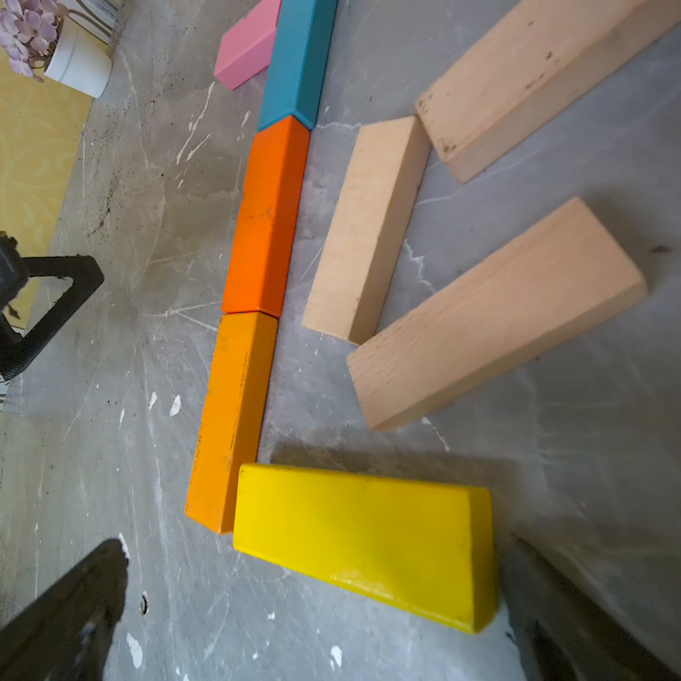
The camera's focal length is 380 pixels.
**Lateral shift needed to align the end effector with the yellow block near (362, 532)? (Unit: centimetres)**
My estimate is 1.6 centimetres to the right.

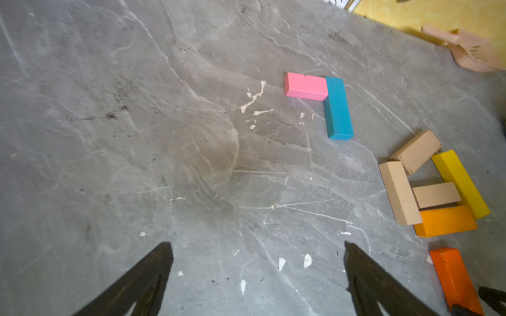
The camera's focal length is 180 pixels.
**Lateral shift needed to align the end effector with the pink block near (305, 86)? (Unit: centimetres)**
My estimate is 7.2 centimetres to the right.

